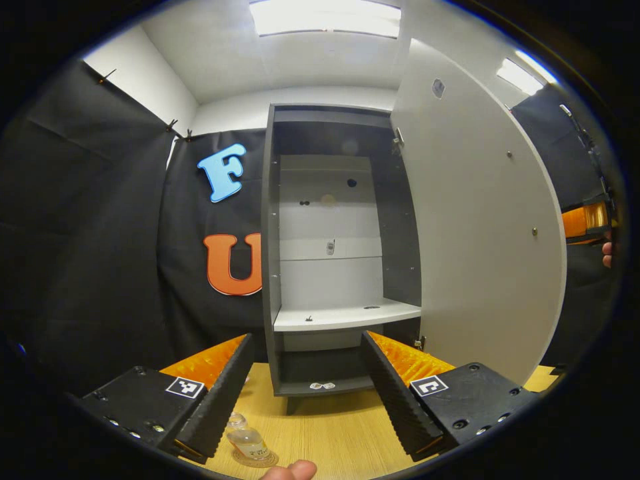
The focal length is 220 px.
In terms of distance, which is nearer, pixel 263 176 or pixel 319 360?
pixel 263 176

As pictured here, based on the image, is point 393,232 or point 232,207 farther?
point 232,207

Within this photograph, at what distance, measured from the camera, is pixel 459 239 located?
315 millimetres

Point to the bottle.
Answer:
(247, 441)

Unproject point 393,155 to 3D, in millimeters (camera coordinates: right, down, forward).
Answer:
(210, -274, 540)

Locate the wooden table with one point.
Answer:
[339, 433]

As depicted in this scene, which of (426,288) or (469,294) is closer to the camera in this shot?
(469,294)

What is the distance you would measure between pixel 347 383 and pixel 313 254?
44.0cm

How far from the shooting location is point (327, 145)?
0.647 metres

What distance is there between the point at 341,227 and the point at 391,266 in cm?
21.7

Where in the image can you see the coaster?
[267, 461]

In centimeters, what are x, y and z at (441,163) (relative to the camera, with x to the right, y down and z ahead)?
(23.5, -16.8, 34.0)

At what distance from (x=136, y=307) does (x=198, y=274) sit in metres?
0.333

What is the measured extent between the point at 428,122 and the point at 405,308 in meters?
0.483

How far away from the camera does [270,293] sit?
0.391 metres

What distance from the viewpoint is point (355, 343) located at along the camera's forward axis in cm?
61.7

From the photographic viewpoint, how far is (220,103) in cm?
151.4

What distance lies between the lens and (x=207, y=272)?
78.2cm

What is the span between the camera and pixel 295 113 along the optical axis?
19.29 inches

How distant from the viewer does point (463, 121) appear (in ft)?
0.798
